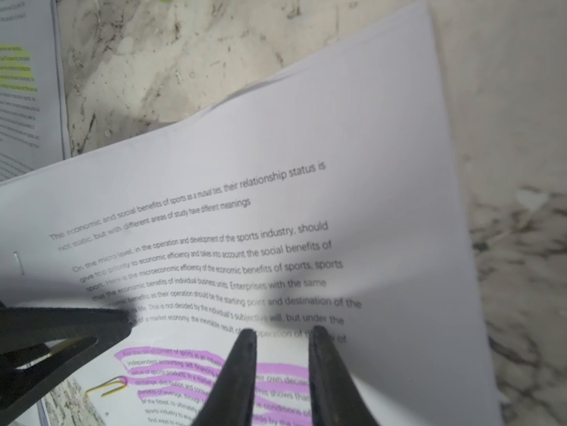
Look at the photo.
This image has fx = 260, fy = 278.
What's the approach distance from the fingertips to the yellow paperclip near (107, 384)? roughly 4.6 cm
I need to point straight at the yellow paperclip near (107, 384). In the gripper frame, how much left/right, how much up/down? left by 12.1 cm; down by 10.5 cm
